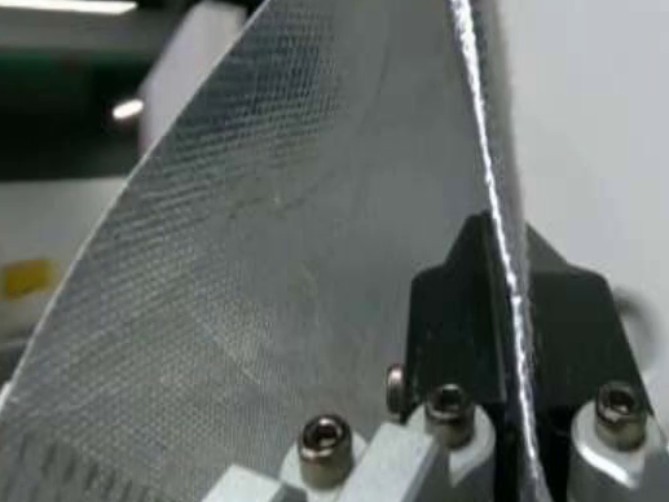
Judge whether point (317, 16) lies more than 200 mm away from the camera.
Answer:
no
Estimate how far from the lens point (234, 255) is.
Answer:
162 mm
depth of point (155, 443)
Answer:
165 mm
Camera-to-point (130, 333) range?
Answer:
159 mm
